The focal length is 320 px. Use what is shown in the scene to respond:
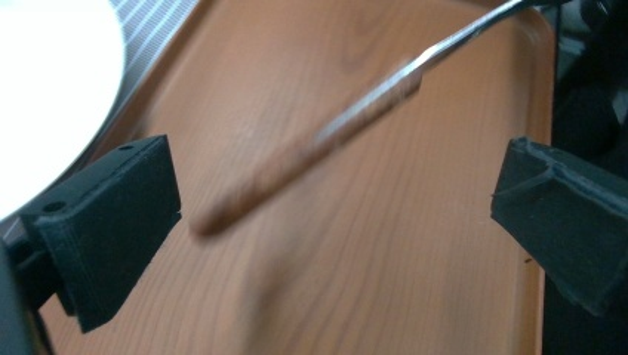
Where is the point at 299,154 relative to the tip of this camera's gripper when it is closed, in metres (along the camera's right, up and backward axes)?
(-0.014, 0.010, -0.099)

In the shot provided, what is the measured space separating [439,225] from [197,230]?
143 millimetres

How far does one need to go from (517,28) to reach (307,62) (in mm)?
177

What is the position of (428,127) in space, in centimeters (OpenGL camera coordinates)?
(7.9, 3.4, -22.0)

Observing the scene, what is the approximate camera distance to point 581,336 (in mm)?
179

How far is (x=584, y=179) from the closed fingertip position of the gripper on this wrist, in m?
0.07

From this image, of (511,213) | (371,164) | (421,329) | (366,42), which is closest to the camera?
(511,213)

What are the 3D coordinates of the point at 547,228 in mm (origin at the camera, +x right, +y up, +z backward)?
(51, -11, -70)

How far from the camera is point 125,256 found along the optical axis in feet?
0.22

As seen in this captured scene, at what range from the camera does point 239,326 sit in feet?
0.55

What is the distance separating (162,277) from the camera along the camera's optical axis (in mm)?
174

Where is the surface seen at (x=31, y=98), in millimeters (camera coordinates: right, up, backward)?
(-178, 50, -201)

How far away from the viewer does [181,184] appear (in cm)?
19.4

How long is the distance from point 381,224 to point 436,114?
0.298 feet

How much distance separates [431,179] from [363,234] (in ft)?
0.19

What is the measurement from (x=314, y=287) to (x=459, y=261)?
0.285 feet

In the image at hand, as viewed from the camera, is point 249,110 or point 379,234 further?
point 249,110

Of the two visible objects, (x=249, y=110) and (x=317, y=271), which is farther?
(x=249, y=110)

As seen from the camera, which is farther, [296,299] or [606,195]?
[296,299]

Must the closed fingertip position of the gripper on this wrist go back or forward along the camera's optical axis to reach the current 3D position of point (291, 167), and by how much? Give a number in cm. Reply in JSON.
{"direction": "forward", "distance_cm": 9.5}

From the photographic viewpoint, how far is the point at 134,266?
0.233 ft

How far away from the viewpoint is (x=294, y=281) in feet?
0.58

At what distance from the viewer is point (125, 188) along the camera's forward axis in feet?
0.22

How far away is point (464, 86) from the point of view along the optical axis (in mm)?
236

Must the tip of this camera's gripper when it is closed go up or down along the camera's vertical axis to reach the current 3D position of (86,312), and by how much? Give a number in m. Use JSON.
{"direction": "down", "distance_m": 0.030}

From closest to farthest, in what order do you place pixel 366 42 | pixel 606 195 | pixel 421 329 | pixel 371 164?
pixel 606 195 < pixel 421 329 < pixel 371 164 < pixel 366 42

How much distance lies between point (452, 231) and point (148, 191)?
0.17 metres
